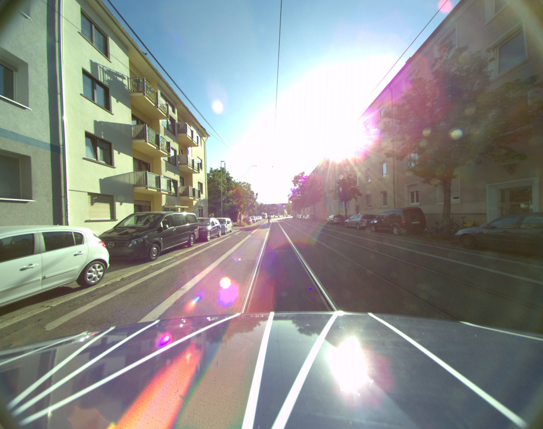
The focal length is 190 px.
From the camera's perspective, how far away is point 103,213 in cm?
933

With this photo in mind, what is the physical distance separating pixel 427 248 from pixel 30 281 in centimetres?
1280

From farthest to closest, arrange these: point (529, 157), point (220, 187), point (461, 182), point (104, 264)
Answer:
1. point (220, 187)
2. point (461, 182)
3. point (529, 157)
4. point (104, 264)

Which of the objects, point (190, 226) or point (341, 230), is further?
point (341, 230)

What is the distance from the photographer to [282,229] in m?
21.2

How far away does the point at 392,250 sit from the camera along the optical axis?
839 cm

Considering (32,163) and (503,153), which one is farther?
(503,153)

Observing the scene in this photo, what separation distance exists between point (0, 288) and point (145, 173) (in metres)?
9.49

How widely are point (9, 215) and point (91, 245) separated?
3830 millimetres

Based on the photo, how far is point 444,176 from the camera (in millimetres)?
9682

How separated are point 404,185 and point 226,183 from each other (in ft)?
81.4

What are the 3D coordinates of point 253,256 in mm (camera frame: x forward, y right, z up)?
(7985, -789, -1662)

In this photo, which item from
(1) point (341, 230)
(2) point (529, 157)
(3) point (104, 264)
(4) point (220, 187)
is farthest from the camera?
(4) point (220, 187)

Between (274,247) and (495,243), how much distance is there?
8445 millimetres

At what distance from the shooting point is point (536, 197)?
8.44 meters

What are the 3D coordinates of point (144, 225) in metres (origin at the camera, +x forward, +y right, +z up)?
(7.52, -5.04, -0.36)

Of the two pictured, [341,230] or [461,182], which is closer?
[461,182]

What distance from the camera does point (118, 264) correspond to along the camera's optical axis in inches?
247

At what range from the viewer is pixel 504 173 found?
966 cm

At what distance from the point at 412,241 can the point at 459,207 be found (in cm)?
420

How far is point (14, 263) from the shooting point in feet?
11.2

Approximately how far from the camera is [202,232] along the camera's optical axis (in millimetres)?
12070

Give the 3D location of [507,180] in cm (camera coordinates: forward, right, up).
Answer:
(954, 1176, 182)
